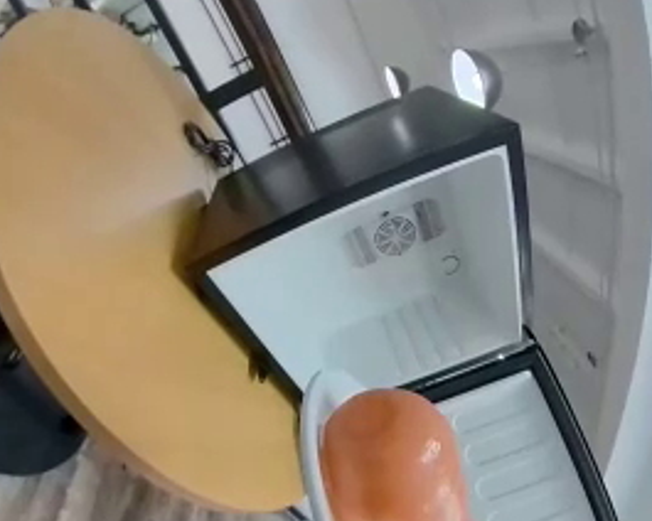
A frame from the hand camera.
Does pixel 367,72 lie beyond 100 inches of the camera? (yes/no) Yes.
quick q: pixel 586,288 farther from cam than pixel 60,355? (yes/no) Yes.
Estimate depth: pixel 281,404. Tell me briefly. Close to 25.4 inches.
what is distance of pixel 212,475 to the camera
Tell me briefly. That's 14.6 inches.
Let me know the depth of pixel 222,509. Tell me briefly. The depth is 14.5 inches.
